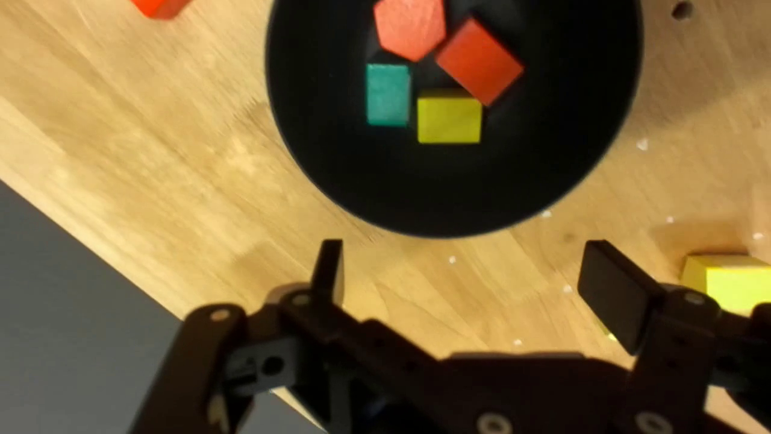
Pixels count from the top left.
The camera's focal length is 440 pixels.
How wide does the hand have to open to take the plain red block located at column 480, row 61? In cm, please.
Approx. 3.8 cm.
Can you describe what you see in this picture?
A black gripper is over a wooden surface with a round black bowl holding red, green and yellow blocks, and a few more blocks lie outside the bowl.
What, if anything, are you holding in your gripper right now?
Nothing that I can see.
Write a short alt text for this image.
Colourful blocks in and around a black bowl on a wooden table, seen from above a robot gripper.
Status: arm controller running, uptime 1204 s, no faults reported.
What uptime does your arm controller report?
1204 s
